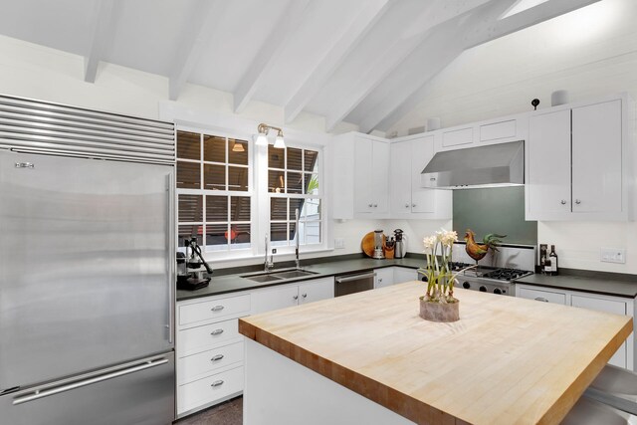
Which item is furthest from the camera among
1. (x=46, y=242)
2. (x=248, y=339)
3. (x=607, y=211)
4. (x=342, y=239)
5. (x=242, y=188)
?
(x=342, y=239)

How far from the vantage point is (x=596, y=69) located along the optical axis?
338 centimetres

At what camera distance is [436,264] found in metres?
1.87

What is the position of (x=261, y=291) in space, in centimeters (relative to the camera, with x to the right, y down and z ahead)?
(-48, 66, 309)

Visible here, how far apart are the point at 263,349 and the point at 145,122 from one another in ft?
5.72

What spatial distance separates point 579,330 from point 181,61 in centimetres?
312

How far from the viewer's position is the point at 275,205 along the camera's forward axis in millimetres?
4070

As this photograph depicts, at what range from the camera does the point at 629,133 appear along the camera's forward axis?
9.68 feet

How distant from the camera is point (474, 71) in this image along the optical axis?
4273 millimetres

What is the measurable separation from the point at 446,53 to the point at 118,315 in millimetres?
3969

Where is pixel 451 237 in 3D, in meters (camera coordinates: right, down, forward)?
(0.66, 0.12, 1.82)

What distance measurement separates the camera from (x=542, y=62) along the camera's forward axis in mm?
3729

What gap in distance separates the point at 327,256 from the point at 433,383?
332cm

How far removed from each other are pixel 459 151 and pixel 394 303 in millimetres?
2372

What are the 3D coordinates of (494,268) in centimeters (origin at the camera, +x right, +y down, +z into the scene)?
(185, 59, 388)

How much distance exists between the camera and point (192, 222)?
11.2 ft

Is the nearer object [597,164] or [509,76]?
[597,164]

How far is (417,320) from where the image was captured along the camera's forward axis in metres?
1.78

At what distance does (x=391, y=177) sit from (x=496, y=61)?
1.72 metres

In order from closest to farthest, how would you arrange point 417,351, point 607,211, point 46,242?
1. point 417,351
2. point 46,242
3. point 607,211

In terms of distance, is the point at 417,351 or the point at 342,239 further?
the point at 342,239

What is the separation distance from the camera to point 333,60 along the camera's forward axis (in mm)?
3377

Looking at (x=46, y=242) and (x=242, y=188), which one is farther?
(x=242, y=188)
